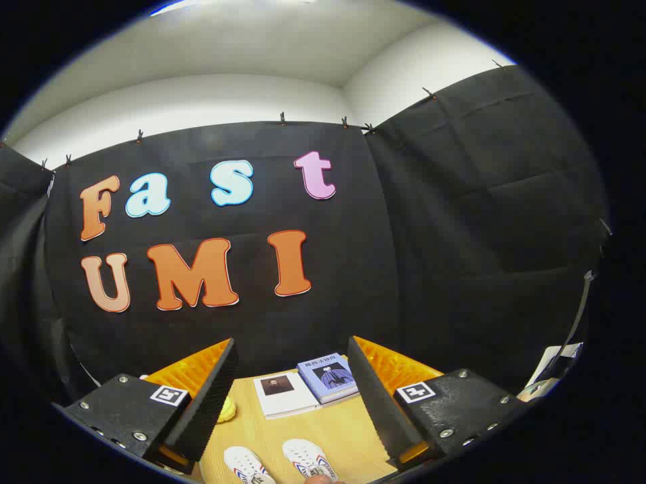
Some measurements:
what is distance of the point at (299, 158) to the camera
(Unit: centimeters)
96.5
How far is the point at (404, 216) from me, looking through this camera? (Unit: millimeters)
1029
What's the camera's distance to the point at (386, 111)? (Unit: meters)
1.124
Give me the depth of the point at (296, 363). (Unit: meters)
0.816
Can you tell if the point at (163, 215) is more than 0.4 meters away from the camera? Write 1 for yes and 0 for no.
1
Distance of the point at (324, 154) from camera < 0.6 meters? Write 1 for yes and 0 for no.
0
